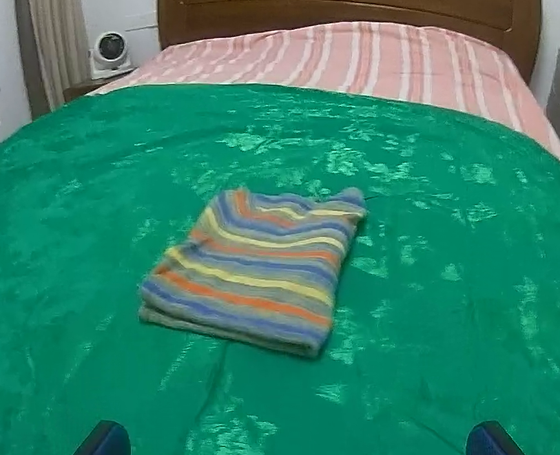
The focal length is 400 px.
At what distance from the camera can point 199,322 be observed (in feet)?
1.256

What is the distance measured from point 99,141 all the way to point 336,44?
100.0 cm

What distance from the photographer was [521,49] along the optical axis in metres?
1.382

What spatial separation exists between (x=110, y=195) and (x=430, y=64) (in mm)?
1206

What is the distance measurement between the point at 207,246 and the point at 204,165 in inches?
10.87

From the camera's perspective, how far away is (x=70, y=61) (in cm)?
198.7

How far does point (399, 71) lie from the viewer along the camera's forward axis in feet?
4.291

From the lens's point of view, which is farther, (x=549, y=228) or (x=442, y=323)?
(x=549, y=228)

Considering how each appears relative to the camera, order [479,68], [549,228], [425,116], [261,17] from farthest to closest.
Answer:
[261,17] > [479,68] > [425,116] > [549,228]

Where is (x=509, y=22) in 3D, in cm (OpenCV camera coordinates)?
(96.7, -95.8, 135.4)

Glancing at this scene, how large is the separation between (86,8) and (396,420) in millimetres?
2571

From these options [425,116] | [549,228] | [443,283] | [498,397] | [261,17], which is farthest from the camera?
[261,17]

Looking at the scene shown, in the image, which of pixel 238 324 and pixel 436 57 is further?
pixel 436 57

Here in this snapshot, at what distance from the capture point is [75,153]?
817 millimetres

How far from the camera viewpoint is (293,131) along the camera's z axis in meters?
0.867

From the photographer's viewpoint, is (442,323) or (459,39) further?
(459,39)

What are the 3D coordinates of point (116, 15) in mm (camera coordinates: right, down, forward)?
(-927, -1264, 1909)

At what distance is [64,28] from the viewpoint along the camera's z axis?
1862mm

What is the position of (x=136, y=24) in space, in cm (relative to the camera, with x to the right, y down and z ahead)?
(-79.2, -117.5, 190.9)

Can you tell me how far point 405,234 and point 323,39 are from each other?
4.056 feet

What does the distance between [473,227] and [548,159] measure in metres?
0.543

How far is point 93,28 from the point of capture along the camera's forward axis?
6.526 feet

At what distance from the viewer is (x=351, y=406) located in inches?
12.00
